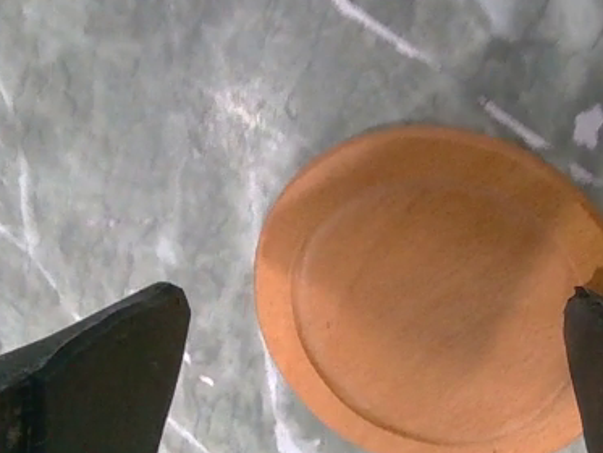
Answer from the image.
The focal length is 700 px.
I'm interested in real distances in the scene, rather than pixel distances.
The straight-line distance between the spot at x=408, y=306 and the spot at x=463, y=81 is 5 cm.
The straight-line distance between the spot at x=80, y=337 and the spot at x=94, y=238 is 9 cm.
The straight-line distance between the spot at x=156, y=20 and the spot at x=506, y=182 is 9 cm.
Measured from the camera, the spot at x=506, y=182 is 14 cm away.
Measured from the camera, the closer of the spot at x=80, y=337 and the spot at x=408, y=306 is the spot at x=80, y=337.
